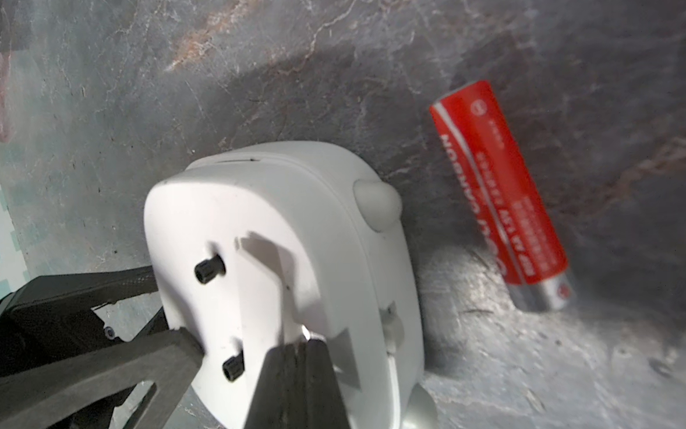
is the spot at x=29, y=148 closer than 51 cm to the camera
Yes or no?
yes
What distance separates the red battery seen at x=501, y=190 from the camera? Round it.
9 cm
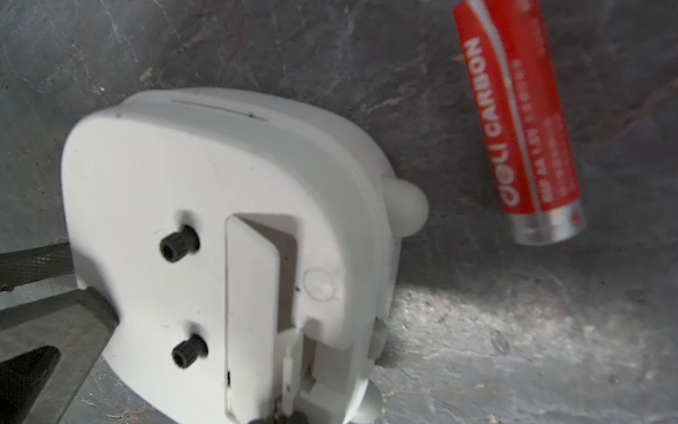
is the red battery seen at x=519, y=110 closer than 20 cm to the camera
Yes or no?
yes
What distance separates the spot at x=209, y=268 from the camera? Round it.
9 cm
